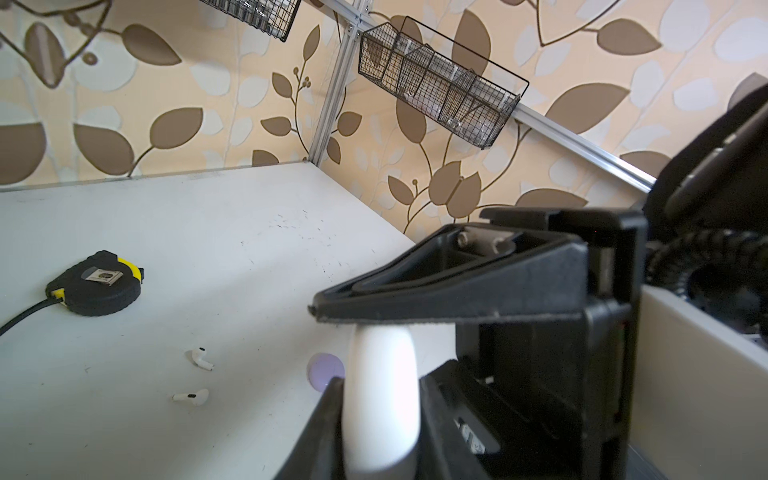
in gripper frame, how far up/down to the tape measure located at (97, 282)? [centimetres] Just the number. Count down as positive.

9.4

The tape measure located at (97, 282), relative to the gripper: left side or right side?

left

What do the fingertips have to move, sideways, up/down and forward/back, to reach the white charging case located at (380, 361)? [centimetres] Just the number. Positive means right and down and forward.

0.0, -2.5, -0.8

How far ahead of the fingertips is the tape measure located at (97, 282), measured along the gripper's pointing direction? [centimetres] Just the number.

20.3

